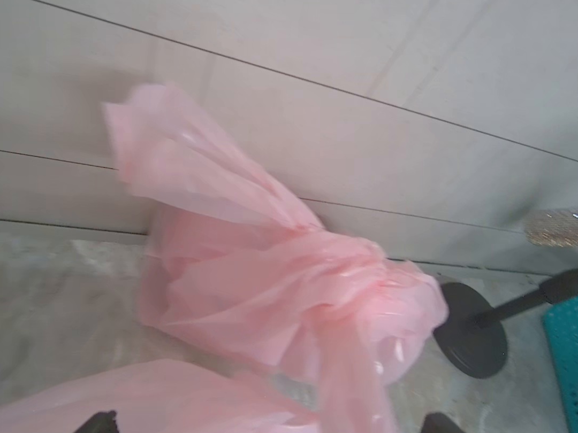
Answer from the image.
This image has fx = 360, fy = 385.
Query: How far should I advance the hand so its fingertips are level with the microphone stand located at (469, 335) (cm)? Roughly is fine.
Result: 26
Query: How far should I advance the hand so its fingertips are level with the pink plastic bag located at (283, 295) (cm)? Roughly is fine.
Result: 10
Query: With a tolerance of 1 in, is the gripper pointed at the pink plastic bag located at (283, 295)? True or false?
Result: false
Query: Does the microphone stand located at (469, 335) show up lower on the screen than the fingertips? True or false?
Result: false
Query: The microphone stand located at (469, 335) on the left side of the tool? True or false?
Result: false
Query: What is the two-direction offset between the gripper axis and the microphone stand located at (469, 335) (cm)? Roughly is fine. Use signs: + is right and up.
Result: [24, -23]
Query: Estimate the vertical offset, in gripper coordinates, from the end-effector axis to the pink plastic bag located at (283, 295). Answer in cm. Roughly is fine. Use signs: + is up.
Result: -4
